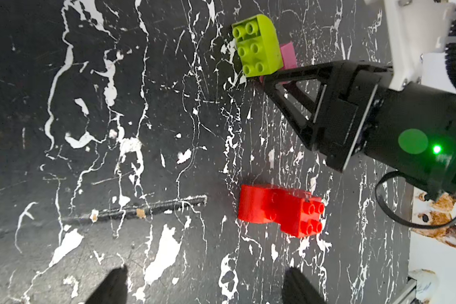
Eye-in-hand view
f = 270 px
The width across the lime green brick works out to 3.7 cm.
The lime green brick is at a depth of 22.8 cm.
